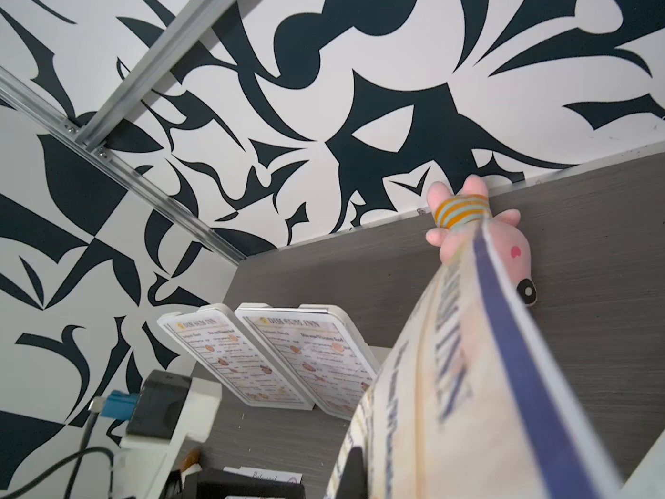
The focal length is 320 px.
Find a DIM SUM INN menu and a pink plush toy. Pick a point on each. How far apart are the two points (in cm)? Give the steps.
DIM SUM INN menu: pixel (209, 332), depth ≈ 43.9 cm
Pink plush toy: pixel (460, 211), depth ≈ 46.0 cm
Difference across the image ≈ 38.3 cm
Depth difference = 46.0 - 43.9 = 2.1 cm
Total distance = sqrt(difference across the image^2 + depth difference^2) = sqrt(38.3^2 + 2.1^2) = 38.4 cm
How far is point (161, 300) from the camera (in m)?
0.781
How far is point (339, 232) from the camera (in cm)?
75.7
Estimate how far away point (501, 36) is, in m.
0.395
